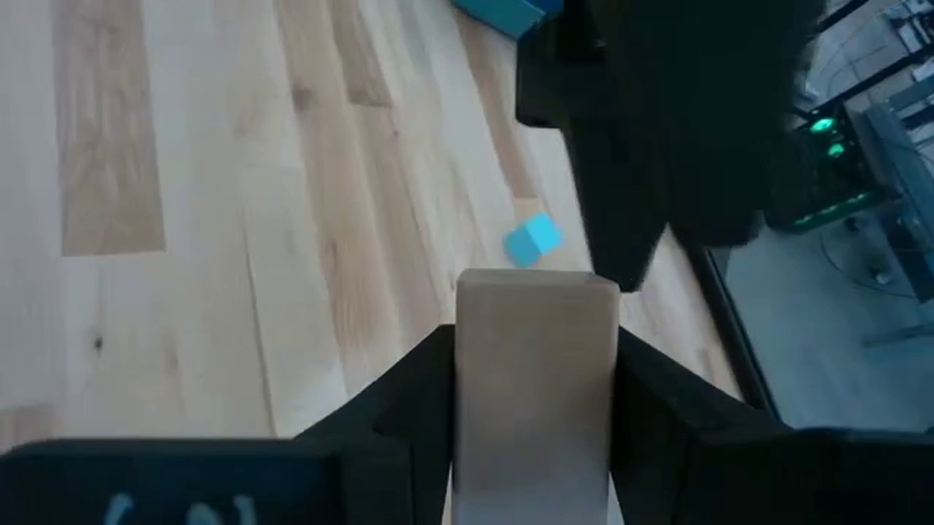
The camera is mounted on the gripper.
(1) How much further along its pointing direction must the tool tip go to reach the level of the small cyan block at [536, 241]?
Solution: Approx. 273 millimetres.
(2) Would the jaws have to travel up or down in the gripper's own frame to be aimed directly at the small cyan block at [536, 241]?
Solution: The gripper should go down.
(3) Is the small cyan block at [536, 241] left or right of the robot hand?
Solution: Right.
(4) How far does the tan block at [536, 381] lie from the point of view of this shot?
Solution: Approx. 86 millimetres.
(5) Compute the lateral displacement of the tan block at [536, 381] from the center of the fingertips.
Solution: 1 millimetre to the right.
